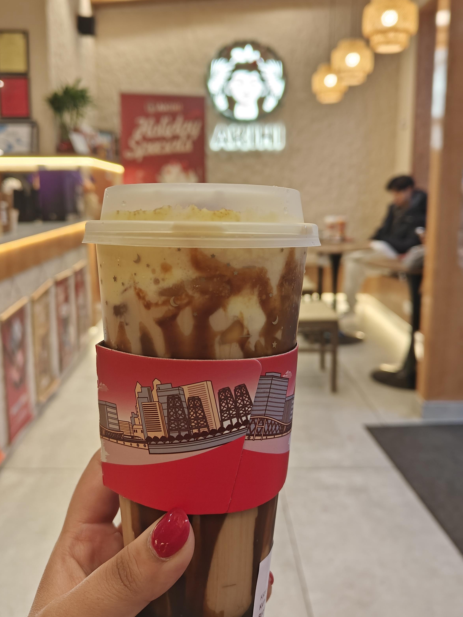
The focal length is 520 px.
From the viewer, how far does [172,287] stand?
0.55 metres

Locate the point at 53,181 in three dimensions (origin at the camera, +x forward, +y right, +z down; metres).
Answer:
(4.11, -1.43, -1.02)

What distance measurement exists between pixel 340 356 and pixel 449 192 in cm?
202

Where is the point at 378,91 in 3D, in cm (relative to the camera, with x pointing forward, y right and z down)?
(723, 204, -303)

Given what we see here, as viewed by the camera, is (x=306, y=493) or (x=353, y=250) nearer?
(x=306, y=493)

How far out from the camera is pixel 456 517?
2.37 meters

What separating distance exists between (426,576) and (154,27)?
23.7 ft

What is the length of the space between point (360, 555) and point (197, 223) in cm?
194

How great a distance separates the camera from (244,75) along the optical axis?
705cm

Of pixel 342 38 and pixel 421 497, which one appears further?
pixel 342 38

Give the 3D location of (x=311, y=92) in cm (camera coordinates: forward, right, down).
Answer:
(722, 111, -302)

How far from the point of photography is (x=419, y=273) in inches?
151

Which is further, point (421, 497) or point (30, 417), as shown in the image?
point (30, 417)

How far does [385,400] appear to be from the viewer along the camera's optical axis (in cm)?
372

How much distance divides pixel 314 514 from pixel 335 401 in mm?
1412

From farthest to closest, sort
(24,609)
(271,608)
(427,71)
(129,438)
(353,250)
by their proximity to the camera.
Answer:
1. (427,71)
2. (353,250)
3. (271,608)
4. (24,609)
5. (129,438)

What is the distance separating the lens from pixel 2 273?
259 centimetres

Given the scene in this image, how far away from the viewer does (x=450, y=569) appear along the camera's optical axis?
6.66ft

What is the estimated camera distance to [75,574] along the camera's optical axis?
0.72m

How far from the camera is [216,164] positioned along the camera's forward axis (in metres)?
7.31

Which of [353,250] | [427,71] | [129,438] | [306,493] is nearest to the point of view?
[129,438]

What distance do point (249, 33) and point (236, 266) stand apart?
24.6 feet

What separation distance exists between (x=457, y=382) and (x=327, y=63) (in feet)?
17.7
